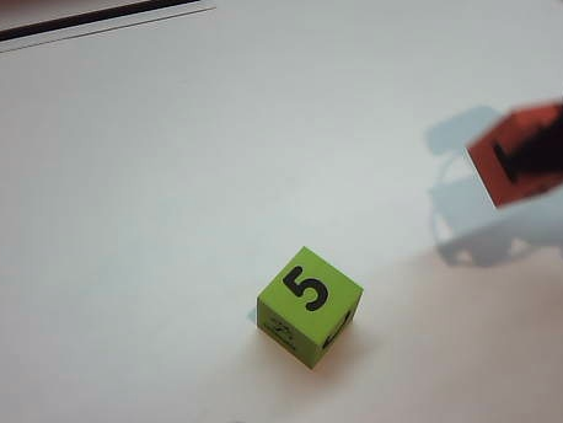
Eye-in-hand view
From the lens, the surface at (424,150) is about 49.7cm away.
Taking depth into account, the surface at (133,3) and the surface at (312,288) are 38.2cm apart.
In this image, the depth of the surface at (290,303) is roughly 35.7cm.
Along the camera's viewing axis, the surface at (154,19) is 57.2cm out.
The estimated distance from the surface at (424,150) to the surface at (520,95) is 12.5cm.
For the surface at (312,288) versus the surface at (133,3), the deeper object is the surface at (133,3).
